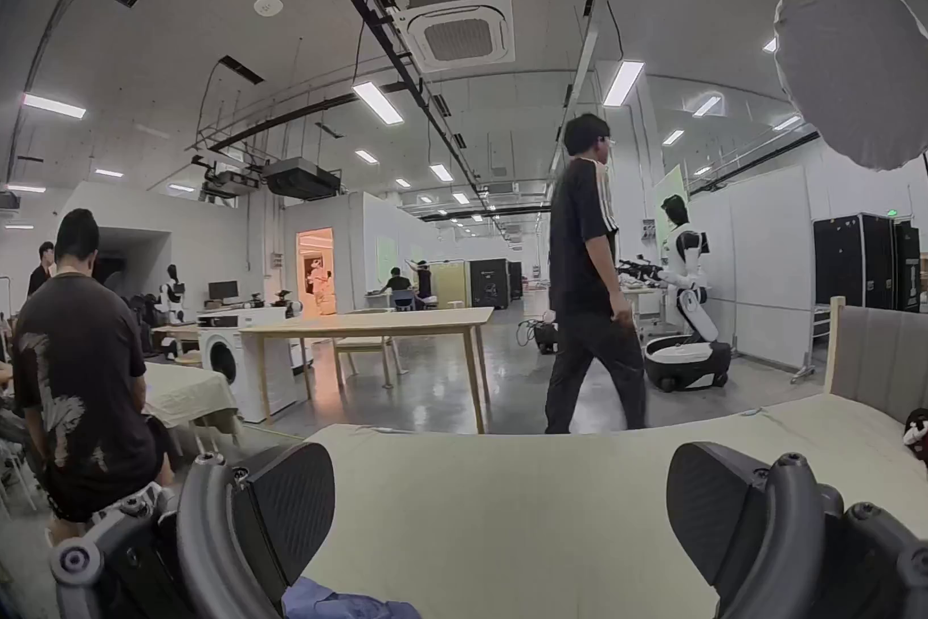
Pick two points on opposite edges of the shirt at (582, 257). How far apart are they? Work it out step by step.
Actual size ≈ 68.0 cm
Opposite edges: (581, 312), (585, 159)
Apparent size = √((585 − 581)² + (312 − 159)²) = 153 px
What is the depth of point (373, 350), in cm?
283.3
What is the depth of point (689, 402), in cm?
200.5
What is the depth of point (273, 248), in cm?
630.3
